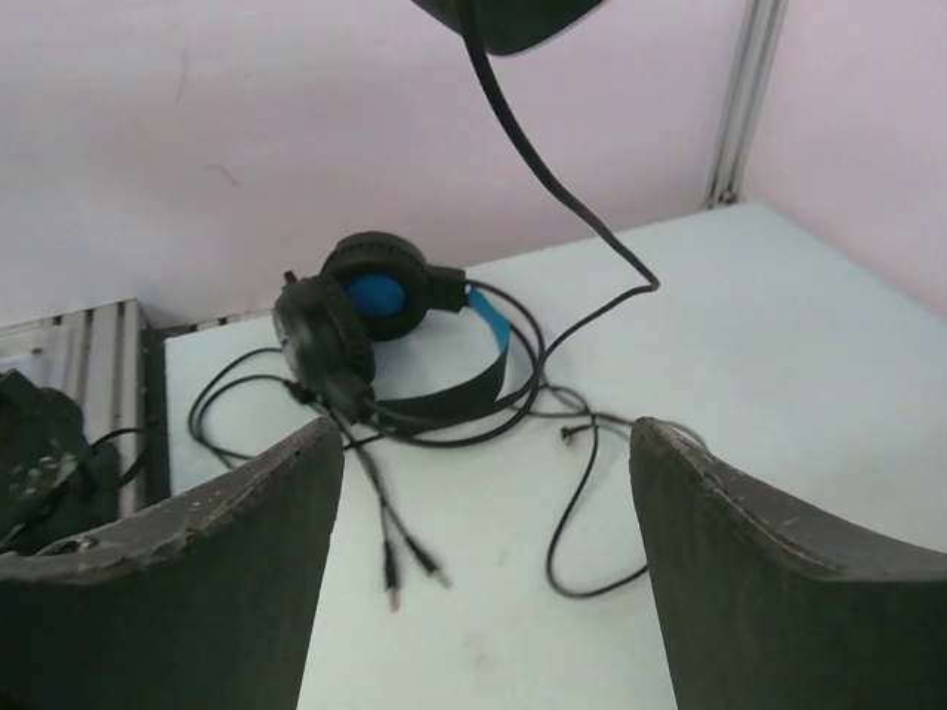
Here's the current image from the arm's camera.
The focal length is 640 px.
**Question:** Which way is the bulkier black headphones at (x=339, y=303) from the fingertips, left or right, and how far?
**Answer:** 11.2cm left.

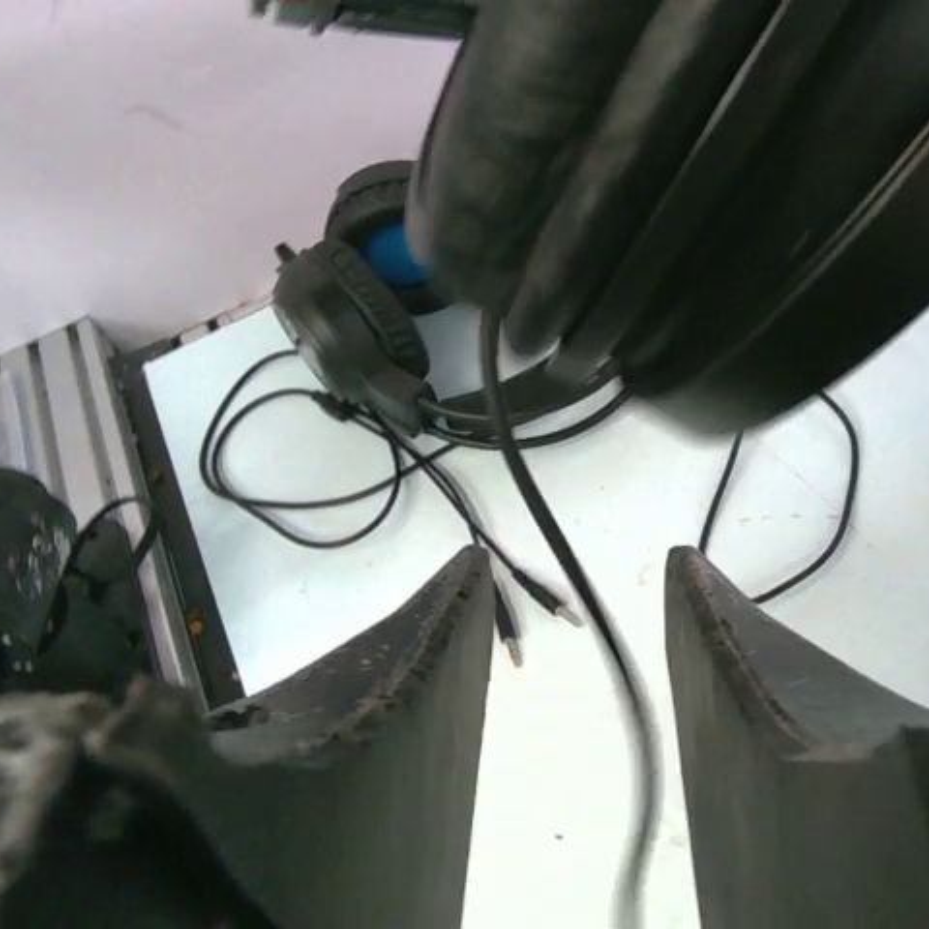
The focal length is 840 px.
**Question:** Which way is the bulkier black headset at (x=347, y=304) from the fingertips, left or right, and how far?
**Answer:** 12.7cm left.

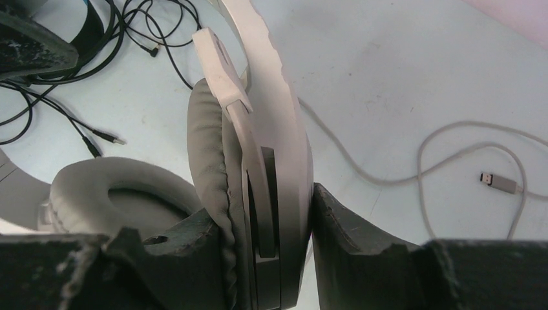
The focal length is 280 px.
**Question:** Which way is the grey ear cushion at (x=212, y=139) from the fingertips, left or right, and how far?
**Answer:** 2.3cm left.

